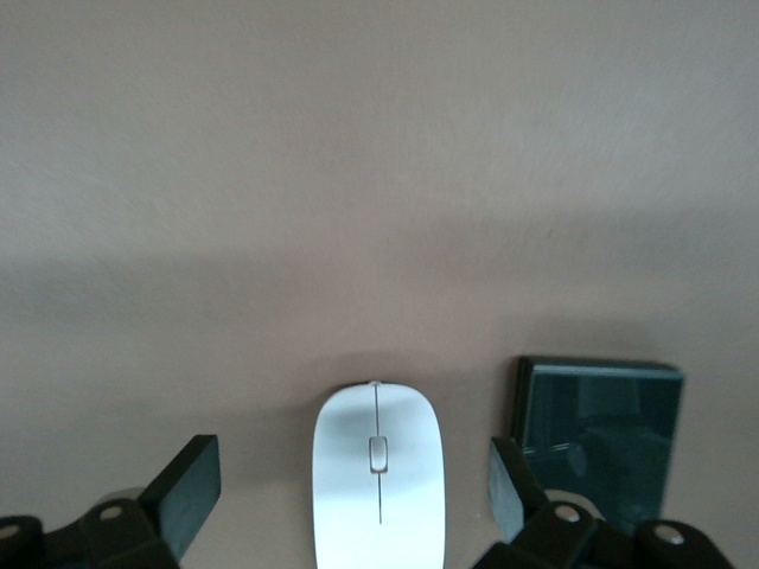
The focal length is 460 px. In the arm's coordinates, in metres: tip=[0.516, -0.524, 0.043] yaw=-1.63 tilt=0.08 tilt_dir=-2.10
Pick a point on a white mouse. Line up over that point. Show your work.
White mouse: pixel (380, 481)
Spot straight below the gripper: (354, 428)
Offset right in the picture ≈ 0.010 m
Offset up in the picture ≈ -0.022 m
Picture right, in the arm's axes = (cos(yaw), sin(yaw)) = (cos(-1.63), sin(-1.63)) = (-0.059, -0.998)
Picture up, in the arm's axes = (-sin(yaw), cos(yaw)) = (0.998, -0.059)
Move = offset right × picture right + offset up × picture up = 0.010 × (-0.059, -0.998) + (-0.022) × (0.998, -0.059) = (-0.023, -0.009) m
Goal = tip + move = (0.516, -0.524) + (-0.023, -0.009) = (0.493, -0.533) m
Distance to move = √((-0.023)² + (-0.009)²) = 0.025 m
Lined up before the move (within 0.02 m)? 0.025 ≥ 0.02, so no
